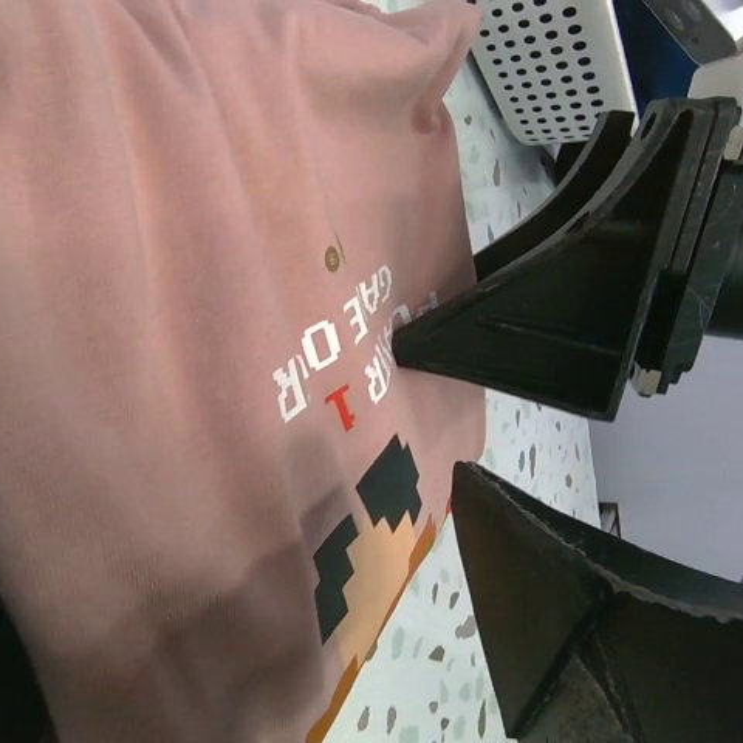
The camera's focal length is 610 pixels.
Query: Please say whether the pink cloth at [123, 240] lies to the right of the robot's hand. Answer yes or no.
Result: no
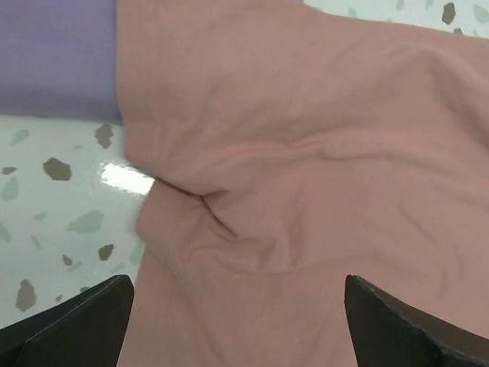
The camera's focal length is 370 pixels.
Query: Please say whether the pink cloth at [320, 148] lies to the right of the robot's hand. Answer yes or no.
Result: yes
